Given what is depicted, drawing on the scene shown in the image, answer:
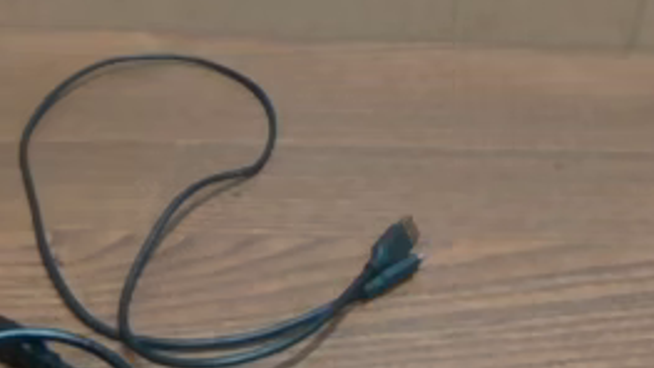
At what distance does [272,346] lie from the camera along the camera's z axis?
1.114 feet

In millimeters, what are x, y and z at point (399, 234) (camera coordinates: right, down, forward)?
(34, 24, 393)

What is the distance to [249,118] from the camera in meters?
0.507

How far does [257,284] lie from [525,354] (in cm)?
12.2

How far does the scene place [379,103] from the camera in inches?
21.10

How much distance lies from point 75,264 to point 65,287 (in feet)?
0.064

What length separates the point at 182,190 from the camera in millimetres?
434

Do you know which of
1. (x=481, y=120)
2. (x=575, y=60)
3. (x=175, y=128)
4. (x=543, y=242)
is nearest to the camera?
(x=543, y=242)

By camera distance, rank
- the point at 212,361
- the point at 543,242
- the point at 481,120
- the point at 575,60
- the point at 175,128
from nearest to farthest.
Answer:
the point at 212,361 → the point at 543,242 → the point at 175,128 → the point at 481,120 → the point at 575,60

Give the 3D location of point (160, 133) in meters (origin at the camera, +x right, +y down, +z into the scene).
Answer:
(-0.101, -0.031, 0.484)

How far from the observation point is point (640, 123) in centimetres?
53.8

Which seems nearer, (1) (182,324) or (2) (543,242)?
(1) (182,324)

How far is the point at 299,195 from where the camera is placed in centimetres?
43.7

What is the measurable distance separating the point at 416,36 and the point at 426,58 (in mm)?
38

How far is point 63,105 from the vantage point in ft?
1.647

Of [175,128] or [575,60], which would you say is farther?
[575,60]

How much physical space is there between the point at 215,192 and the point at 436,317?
14.0cm

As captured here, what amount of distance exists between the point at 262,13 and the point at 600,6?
0.860ft

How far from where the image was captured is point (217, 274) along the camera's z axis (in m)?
0.378

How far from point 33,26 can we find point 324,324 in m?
0.380

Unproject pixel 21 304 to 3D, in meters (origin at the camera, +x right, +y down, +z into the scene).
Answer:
(-0.134, 0.053, 0.350)

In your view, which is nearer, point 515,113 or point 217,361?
point 217,361

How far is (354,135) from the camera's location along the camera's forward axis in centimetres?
49.8
